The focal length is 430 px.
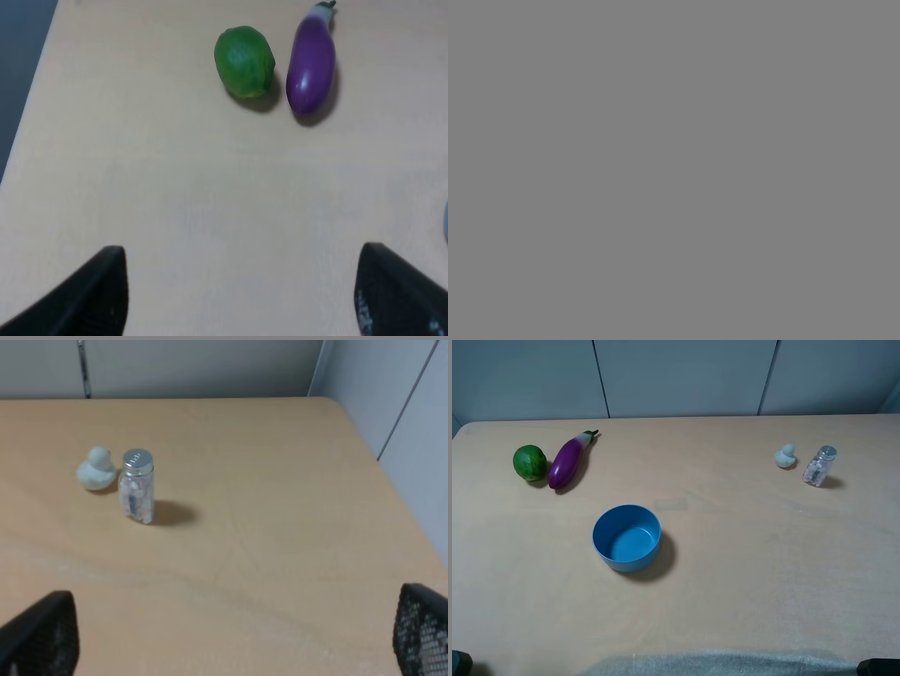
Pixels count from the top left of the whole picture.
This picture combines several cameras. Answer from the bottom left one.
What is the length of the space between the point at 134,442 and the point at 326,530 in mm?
280

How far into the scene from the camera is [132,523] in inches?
19.23

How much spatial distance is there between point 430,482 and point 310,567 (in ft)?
0.621

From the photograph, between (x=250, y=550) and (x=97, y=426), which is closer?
(x=250, y=550)

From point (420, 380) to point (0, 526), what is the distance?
1.688ft

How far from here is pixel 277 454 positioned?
0.604 m

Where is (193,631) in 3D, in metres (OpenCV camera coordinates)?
(-0.030, 0.117, 0.407)

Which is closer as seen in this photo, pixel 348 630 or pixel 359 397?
pixel 348 630

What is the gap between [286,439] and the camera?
2.064 ft

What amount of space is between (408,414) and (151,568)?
1.236ft

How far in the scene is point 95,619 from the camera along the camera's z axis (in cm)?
40.3

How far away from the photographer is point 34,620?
88mm

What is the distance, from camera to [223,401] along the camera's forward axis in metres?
0.676

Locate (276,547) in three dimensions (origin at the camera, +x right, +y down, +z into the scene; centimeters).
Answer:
(5.8, 4.5, 48.9)

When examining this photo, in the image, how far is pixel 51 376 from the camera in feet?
2.021

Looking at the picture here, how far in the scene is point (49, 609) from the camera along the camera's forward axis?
0.306 feet
